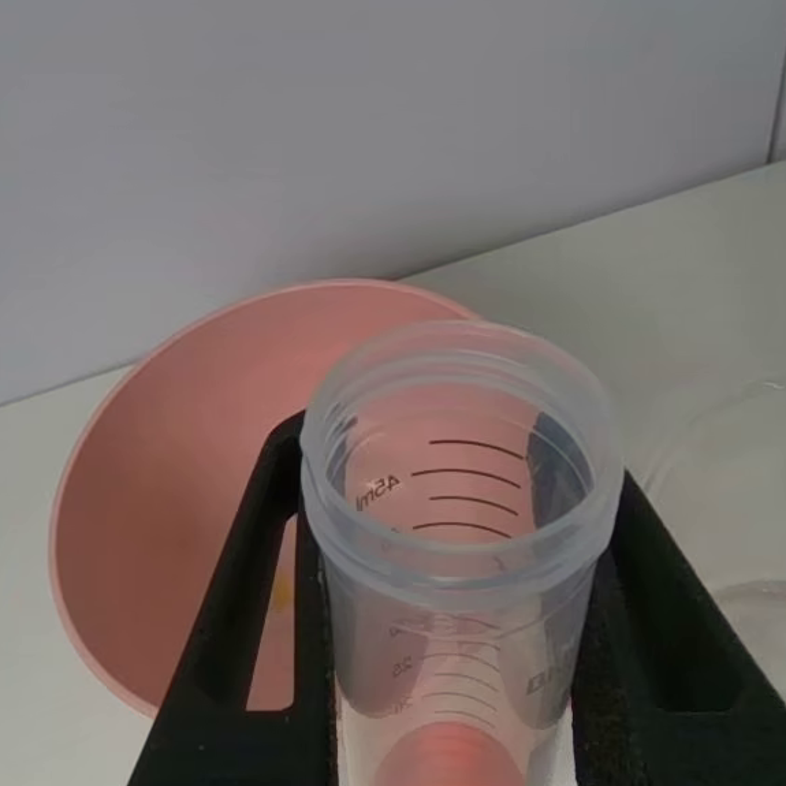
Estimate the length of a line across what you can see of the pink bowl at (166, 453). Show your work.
Real span: about 13.7 cm
Edge pixels: (68, 632), (352, 280)
Apparent span = sqrt((352 - 68)^2 + (632 - 280)^2) = 452 px
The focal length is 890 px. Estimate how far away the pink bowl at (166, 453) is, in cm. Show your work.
Distance = focal length * real span / apparent span = 890 * 13.7 / 452 = 27.0 cm
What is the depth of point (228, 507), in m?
0.315
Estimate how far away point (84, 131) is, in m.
0.299
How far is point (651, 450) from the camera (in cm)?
31.4
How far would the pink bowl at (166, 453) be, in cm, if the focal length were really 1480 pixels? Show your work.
Distance = focal length * real span / apparent span = 1480 * 13.7 / 452 = 44.9 cm
